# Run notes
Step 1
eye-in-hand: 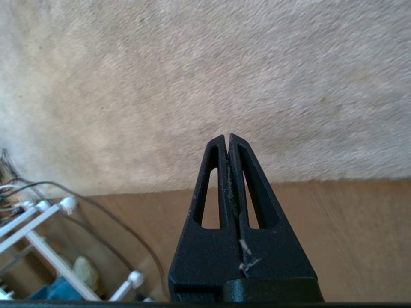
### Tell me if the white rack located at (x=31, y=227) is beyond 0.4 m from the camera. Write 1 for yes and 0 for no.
1

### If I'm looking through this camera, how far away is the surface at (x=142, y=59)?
0.431 m

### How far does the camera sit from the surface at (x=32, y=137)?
0.799 m

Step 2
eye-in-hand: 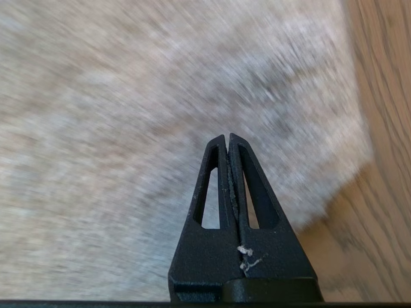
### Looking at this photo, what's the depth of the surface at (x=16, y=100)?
0.111 m

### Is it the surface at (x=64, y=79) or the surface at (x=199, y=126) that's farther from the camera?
the surface at (x=199, y=126)

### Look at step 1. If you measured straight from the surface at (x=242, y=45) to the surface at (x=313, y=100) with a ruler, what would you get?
0.107 m

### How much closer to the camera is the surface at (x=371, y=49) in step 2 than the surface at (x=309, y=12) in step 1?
0.113 m

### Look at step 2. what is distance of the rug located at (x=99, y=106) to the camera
0.121 m

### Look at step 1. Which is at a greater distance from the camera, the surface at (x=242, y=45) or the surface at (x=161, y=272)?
the surface at (x=161, y=272)

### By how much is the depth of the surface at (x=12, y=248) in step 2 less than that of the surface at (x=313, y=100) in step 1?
0.198 m

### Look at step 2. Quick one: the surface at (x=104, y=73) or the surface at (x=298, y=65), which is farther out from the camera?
the surface at (x=298, y=65)

